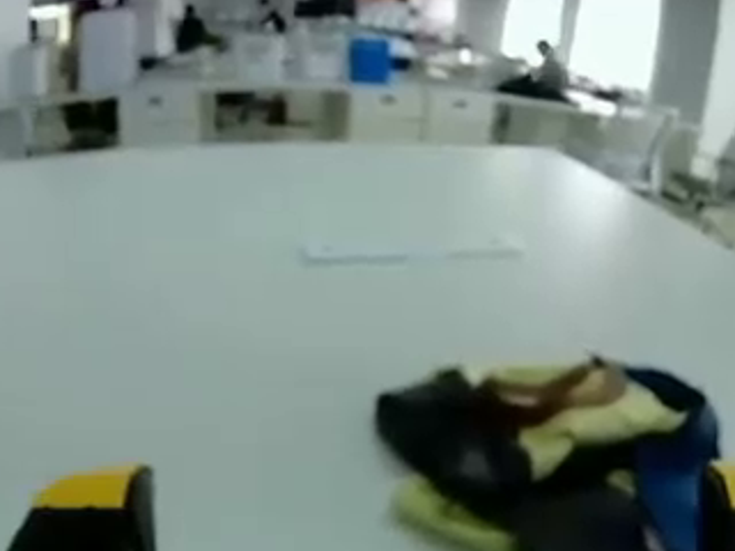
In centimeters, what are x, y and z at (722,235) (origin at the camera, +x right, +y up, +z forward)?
(261.5, 29.5, 291.6)

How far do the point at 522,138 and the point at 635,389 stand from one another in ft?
10.847

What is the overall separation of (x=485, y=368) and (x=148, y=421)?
27.2 cm

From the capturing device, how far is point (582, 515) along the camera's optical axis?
24.7 cm

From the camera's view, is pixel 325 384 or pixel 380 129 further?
pixel 380 129

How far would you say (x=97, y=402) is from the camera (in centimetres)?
33.3

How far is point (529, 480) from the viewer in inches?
10.28

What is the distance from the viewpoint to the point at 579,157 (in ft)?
8.072

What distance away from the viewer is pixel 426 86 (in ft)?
7.955

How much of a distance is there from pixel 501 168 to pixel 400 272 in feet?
1.851

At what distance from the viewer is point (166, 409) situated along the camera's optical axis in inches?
13.31

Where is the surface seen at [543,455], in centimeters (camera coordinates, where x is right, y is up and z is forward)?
(10.6, -11.3, 27.3)

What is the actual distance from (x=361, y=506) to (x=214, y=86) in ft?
7.348

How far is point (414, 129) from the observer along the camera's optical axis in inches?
95.81

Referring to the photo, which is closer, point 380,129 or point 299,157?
point 299,157

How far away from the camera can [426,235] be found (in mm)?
656

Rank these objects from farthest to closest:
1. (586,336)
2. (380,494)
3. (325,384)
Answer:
(586,336) > (325,384) > (380,494)

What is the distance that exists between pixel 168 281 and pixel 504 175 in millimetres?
716

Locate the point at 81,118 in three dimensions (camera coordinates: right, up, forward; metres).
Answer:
(-2.014, 1.061, 2.841)

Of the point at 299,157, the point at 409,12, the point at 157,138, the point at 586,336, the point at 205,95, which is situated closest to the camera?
the point at 586,336

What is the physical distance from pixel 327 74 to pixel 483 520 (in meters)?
2.410

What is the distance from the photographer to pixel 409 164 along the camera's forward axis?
98.3 centimetres

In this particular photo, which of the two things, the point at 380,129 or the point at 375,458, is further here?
the point at 380,129
